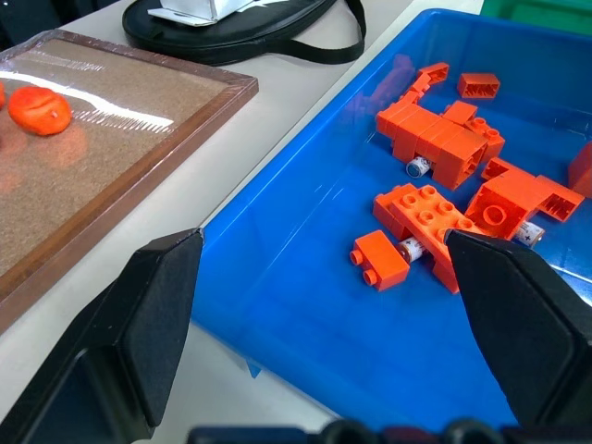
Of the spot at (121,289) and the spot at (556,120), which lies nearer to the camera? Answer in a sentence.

The spot at (121,289) sits closer.

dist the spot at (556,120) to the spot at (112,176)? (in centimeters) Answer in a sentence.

I'd say 34.2 cm.

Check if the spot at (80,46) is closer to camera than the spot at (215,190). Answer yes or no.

No

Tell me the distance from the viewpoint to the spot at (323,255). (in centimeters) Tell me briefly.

21.6 cm from the camera.

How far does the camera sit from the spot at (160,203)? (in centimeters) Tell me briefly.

Approximately 24.9 cm.

